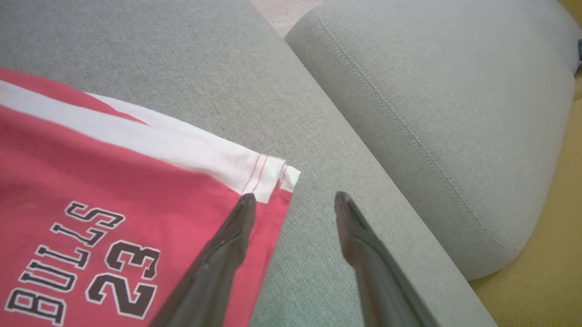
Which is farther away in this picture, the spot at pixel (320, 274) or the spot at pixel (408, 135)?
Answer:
spot at pixel (408, 135)
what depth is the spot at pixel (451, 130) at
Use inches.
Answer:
13.5
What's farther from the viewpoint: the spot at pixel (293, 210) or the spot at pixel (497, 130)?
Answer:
spot at pixel (497, 130)
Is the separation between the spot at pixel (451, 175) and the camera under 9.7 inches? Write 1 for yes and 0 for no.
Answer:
0
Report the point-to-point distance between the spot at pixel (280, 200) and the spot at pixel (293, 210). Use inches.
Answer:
0.7
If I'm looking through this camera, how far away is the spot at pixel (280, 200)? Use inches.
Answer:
6.4
